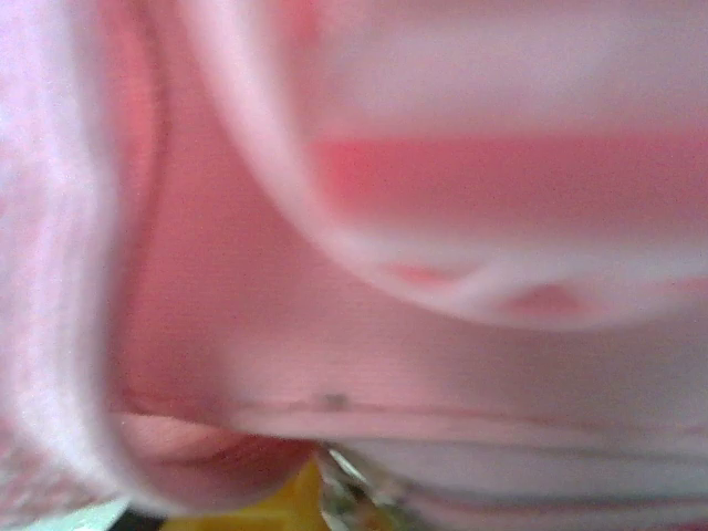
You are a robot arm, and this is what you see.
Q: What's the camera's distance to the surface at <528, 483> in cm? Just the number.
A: 6.3
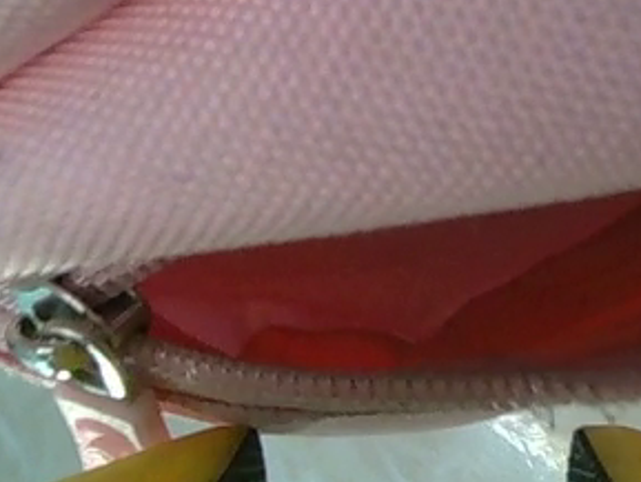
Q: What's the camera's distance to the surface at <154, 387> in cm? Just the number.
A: 8.9
